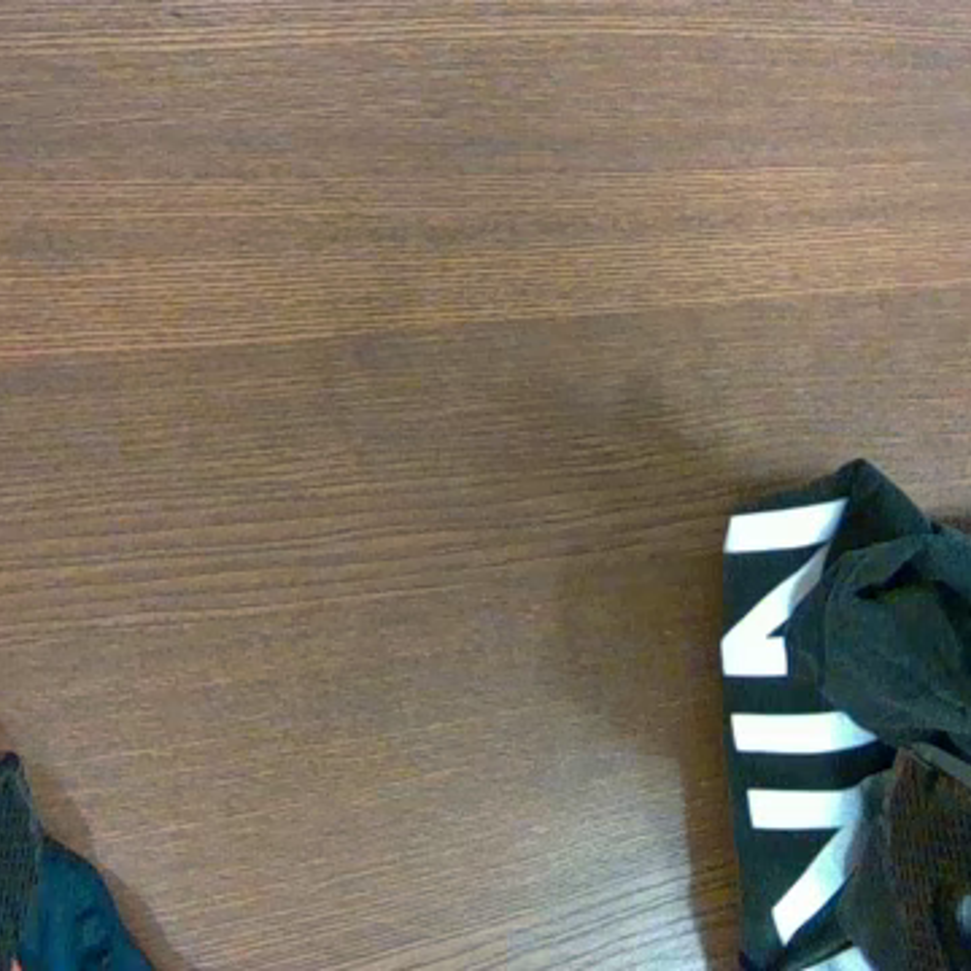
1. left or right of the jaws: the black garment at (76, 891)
left
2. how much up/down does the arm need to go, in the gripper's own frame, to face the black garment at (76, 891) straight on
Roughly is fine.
190 mm down
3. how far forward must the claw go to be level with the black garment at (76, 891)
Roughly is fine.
141 mm
